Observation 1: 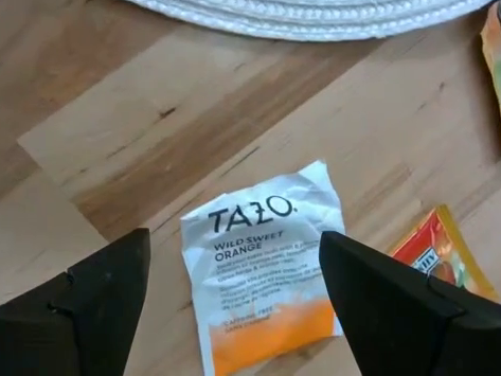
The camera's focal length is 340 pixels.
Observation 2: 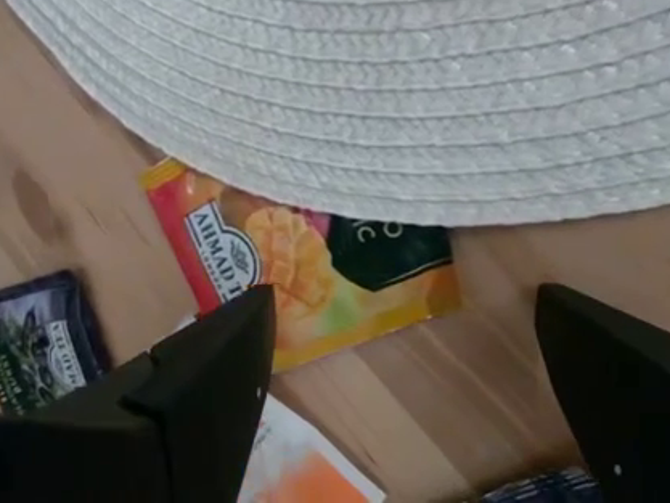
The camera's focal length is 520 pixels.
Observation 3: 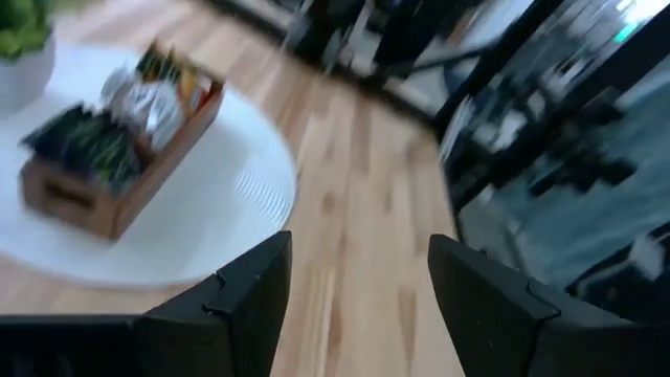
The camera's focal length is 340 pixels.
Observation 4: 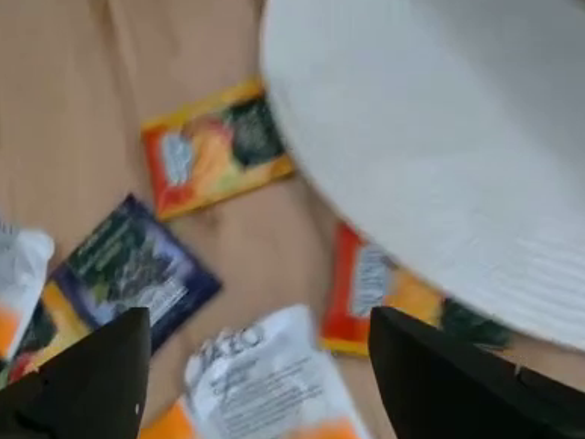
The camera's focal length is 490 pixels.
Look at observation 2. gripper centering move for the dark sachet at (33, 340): Left 5 in, then down 2 in.
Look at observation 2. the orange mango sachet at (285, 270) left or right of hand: Left.
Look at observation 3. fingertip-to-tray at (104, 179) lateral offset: Left 8 in.
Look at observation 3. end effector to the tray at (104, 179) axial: 7 in.
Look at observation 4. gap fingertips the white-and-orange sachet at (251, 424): 5 in.
